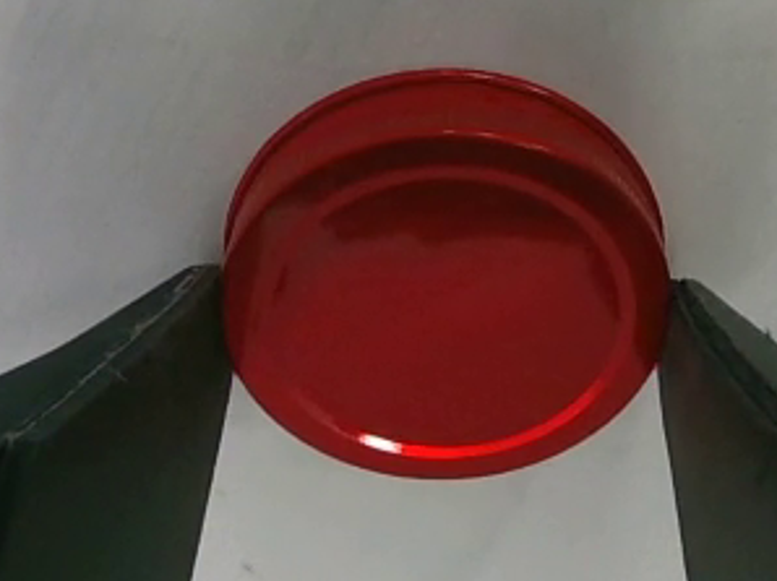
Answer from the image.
[request] Can you estimate how wide the red round lid actually is (millimeters)?
[reply] 59 millimeters
[request] Where along the depth axis is the red round lid, counting from the camera (millimeters)?
[reply] 135 millimeters
